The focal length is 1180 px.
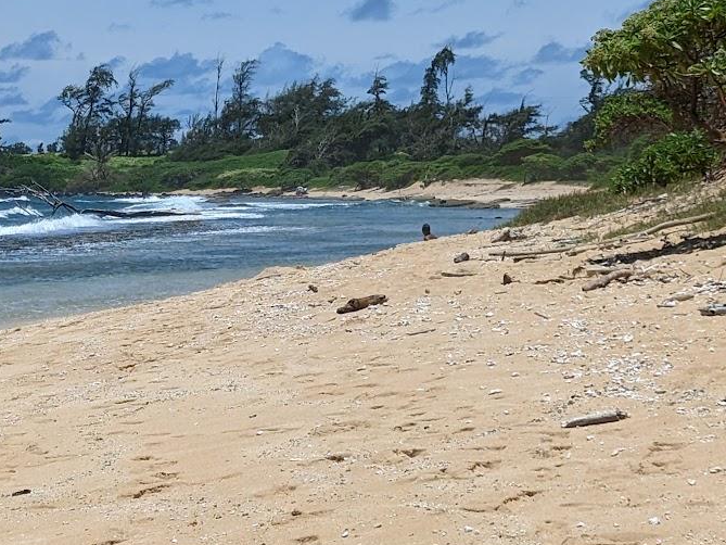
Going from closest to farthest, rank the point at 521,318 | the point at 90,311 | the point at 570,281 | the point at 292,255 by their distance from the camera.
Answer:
1. the point at 521,318
2. the point at 570,281
3. the point at 90,311
4. the point at 292,255

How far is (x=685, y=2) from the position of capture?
46.3 ft

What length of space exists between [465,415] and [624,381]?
3.62ft

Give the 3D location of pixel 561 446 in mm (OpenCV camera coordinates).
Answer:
(973, 866, 6093)

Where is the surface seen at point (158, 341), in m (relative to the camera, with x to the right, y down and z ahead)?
(-1.98, 0.67, 11.34)

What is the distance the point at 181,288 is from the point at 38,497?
46.3 feet

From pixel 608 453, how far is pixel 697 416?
0.80 m

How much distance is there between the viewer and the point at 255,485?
5.97 meters

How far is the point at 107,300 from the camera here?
18.5m

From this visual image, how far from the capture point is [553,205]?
2500 centimetres

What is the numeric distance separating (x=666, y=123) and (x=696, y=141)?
2202 millimetres

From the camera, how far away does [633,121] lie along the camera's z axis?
28.5 metres

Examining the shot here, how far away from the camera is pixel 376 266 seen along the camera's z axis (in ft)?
55.7

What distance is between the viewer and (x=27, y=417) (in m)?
8.24

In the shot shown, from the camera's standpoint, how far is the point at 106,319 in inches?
550

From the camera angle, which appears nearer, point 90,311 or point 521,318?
point 521,318

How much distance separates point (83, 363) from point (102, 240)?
25876 mm

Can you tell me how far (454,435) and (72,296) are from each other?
13.9 m

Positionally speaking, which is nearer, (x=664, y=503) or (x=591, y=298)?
(x=664, y=503)

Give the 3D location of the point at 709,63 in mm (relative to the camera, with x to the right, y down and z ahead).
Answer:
(3685, -2257, 13290)

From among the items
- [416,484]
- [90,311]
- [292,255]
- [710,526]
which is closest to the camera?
[710,526]

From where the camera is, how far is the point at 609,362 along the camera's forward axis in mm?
7953

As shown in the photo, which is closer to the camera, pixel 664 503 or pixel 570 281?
pixel 664 503
